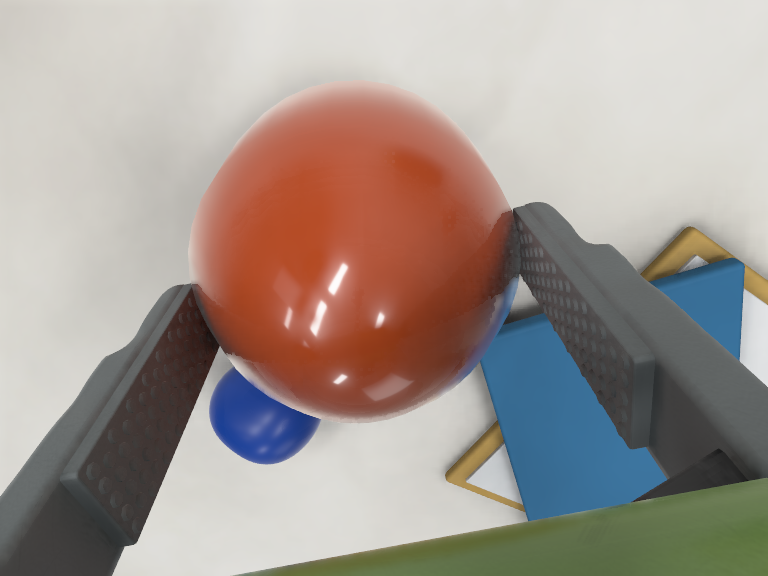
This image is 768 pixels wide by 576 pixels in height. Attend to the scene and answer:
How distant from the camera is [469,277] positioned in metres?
0.110

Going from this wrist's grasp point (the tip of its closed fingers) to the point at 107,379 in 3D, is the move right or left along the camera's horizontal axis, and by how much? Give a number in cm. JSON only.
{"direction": "left", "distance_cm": 5.4}

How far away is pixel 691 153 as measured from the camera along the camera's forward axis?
22.7cm

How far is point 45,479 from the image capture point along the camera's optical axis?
0.082 m

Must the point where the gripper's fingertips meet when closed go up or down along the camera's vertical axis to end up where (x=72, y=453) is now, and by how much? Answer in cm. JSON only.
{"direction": "down", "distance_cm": 3.5}

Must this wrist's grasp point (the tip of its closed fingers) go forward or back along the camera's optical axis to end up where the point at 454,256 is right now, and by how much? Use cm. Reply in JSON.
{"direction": "back", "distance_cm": 3.8}

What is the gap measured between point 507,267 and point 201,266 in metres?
0.080

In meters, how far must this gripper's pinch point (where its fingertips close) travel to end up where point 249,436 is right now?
0.129

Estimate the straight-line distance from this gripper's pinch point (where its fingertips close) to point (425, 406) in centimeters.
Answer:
17.8

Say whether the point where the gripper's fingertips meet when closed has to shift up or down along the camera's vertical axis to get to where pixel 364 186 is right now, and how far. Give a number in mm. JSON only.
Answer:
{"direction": "up", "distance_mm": 18}

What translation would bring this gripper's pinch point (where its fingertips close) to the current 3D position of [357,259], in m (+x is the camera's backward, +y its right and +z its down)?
(0.047, 0.002, -0.002)

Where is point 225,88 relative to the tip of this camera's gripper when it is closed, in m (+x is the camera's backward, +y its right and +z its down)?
(-0.058, -0.061, -0.082)

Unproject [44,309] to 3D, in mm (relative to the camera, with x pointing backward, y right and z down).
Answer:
(-254, -183, 12)

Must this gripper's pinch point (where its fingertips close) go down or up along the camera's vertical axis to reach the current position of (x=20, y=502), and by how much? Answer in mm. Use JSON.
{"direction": "down", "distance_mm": 40}

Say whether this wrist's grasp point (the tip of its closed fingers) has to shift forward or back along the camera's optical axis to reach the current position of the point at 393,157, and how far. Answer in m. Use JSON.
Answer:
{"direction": "back", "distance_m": 0.038}

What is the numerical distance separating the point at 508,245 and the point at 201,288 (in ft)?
0.269

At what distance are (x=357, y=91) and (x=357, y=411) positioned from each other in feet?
0.288

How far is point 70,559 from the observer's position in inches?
3.22

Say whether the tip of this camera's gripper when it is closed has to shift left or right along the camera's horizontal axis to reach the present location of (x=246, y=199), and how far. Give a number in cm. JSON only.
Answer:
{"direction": "left", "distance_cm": 2.4}

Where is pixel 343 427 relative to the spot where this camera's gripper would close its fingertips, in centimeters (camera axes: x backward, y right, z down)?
(-16.1, -1.9, 9.5)
